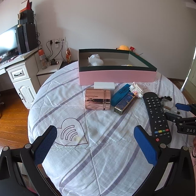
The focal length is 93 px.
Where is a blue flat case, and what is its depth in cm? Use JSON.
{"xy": [120, 94], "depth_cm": 22.5}
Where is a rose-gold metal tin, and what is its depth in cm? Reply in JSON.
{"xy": [97, 101], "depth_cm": 18.3}
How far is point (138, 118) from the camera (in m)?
0.185
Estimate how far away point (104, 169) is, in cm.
11.0
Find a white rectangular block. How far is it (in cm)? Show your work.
Pixel: (104, 86)
Edge pixels: (93, 87), (114, 89)
Size in pixels = sqrt((114 - 93)^2 + (89 - 87)^2) = 21 px
Physical size ≈ 4.8 cm
Depth = focal length * physical size / size in pixels = 93 * 4.8 / 21 = 21.3 cm
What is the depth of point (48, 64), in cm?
110.4
